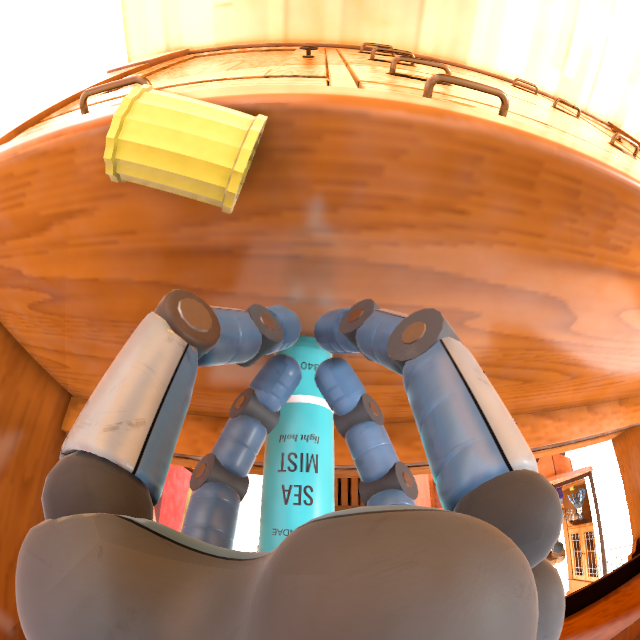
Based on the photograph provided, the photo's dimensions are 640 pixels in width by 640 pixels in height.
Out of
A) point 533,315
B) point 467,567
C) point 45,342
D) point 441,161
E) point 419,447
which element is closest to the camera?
point 467,567

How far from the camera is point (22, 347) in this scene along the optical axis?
1.053ft

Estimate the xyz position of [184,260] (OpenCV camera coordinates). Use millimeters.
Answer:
(-96, -42, 213)

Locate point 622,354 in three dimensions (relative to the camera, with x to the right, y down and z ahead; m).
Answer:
(0.432, 0.049, 0.320)

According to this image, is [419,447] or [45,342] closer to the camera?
[45,342]

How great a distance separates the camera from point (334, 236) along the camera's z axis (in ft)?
0.65

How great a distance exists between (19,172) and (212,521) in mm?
249

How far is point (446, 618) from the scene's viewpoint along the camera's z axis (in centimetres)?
1.9

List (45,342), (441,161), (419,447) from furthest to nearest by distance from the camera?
(419,447) → (45,342) → (441,161)

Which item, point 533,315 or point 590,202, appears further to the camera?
point 533,315

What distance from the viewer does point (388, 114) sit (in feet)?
0.45

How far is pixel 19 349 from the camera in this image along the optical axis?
1.032ft

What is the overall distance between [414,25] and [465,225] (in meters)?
0.93

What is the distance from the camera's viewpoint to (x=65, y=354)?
324 millimetres

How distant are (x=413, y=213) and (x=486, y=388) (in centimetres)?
14.1

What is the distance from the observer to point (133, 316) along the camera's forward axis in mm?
263

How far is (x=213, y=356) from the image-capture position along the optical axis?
0.10 m

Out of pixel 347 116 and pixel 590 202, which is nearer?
pixel 347 116

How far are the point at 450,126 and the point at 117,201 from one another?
0.663ft

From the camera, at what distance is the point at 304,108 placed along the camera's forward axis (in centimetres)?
13.6

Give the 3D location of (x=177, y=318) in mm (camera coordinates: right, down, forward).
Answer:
(-41, 0, 86)

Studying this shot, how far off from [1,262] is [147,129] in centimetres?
25.5

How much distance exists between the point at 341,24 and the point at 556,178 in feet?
3.00
